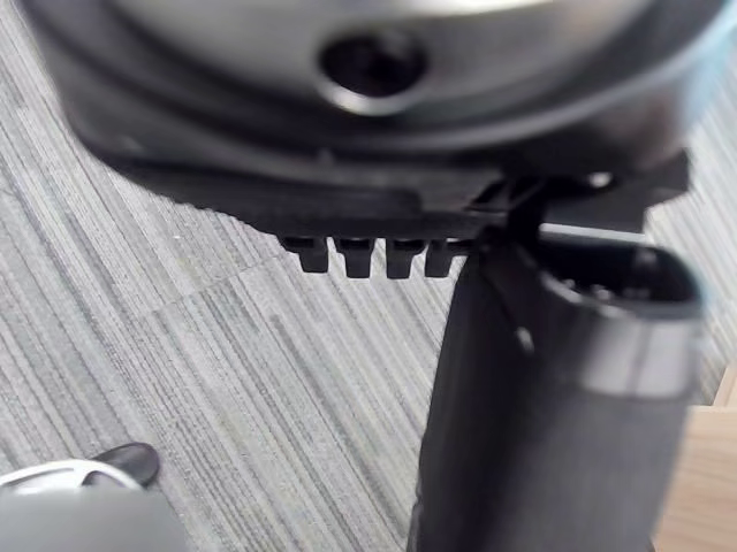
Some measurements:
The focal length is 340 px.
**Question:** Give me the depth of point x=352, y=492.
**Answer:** 61.2 cm

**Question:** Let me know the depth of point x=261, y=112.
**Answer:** 4.0 cm

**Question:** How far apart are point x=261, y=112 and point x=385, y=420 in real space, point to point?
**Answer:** 67.1 cm

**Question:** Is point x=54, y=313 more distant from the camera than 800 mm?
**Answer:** no

